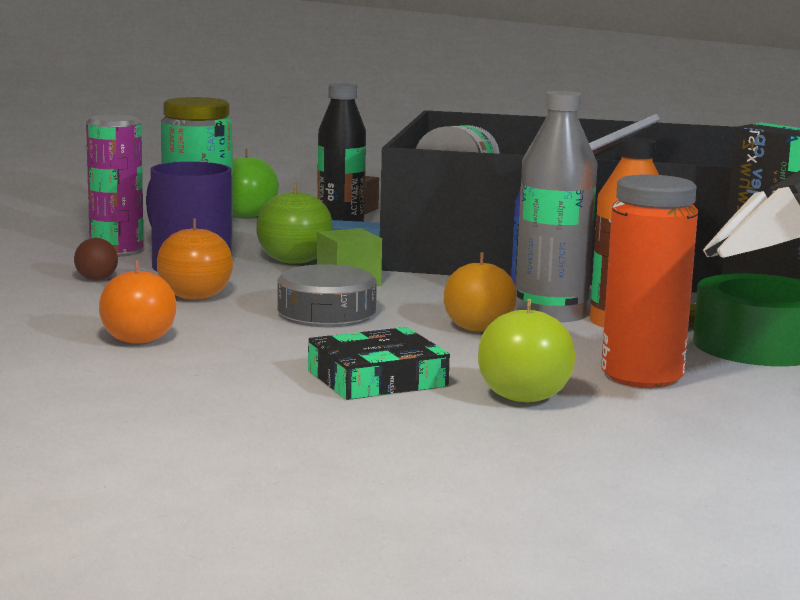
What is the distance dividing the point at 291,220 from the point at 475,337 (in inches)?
10.62

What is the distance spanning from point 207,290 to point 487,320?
253 millimetres

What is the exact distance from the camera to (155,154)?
2.008m

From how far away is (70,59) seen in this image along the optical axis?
304.9 centimetres

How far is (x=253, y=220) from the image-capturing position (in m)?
1.629

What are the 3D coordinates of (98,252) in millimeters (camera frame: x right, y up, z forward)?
(-274, 43, 1342)

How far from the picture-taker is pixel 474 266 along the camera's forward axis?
1.227 meters

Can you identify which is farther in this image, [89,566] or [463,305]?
[463,305]

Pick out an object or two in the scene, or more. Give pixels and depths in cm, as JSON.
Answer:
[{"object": "block", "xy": [351, 250], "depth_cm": 135.1}, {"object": "mug", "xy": [188, 201], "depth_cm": 136.8}]

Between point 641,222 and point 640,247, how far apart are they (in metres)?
0.019

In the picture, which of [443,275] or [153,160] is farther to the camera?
[153,160]

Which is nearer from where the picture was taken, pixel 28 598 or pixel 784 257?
pixel 28 598

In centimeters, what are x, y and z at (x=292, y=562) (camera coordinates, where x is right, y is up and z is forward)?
(-5.9, -14.3, 80.6)

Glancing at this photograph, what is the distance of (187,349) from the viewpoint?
3.840 ft

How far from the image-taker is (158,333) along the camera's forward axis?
3.834ft

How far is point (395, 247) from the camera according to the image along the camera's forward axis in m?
1.422

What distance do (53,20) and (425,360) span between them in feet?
10.025

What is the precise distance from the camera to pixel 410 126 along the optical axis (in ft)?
5.018
